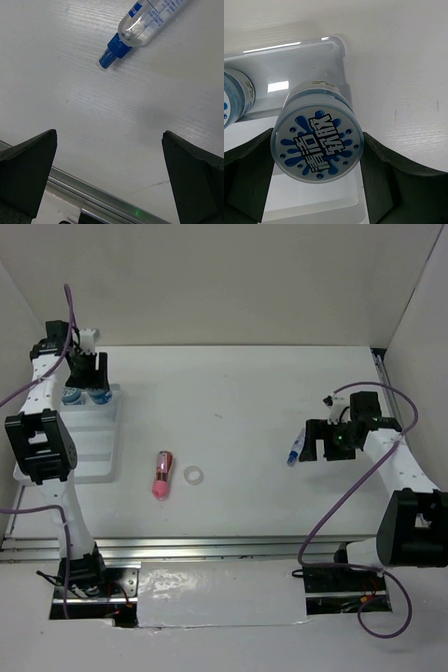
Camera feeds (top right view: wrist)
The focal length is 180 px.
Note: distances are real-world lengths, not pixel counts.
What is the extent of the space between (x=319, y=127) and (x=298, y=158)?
0.086 feet

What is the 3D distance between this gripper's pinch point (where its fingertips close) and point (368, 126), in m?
0.136

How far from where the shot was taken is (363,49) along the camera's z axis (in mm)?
240

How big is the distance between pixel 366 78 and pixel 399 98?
57 mm

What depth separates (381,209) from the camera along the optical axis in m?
0.088

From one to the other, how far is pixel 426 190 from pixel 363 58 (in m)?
0.213

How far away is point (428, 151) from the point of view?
0.969 feet

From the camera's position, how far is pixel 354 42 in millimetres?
236

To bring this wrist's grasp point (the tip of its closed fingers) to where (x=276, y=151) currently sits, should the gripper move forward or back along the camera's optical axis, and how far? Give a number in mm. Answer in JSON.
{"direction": "back", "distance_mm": 32}

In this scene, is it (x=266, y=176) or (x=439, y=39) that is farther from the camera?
(x=439, y=39)

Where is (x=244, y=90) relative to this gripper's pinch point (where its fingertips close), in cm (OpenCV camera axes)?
(-8.8, -4.2, 5.0)

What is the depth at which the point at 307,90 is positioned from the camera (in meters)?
0.128

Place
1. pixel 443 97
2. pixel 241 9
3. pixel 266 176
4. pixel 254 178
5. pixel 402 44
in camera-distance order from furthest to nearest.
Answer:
pixel 443 97, pixel 402 44, pixel 241 9, pixel 266 176, pixel 254 178

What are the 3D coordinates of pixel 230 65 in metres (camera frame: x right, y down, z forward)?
(-0.133, -0.058, 0.223)

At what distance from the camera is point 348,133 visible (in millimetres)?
118

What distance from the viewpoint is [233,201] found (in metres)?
0.074

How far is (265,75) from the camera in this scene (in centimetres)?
23.1

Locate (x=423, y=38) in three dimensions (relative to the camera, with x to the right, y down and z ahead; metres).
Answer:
(0.115, -0.097, 0.246)

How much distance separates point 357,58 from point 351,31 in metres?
0.034

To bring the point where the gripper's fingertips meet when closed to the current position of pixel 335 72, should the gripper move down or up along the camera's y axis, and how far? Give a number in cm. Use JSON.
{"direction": "up", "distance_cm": 7.0}

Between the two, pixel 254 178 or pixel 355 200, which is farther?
pixel 355 200

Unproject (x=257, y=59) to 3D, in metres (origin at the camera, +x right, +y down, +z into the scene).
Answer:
(-0.098, -0.066, 0.225)

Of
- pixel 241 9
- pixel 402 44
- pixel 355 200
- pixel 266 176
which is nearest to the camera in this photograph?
pixel 266 176

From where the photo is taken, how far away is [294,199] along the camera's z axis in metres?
0.287

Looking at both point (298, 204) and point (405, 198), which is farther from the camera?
point (298, 204)

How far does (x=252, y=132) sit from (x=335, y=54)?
155 mm

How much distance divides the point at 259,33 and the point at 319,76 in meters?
0.089
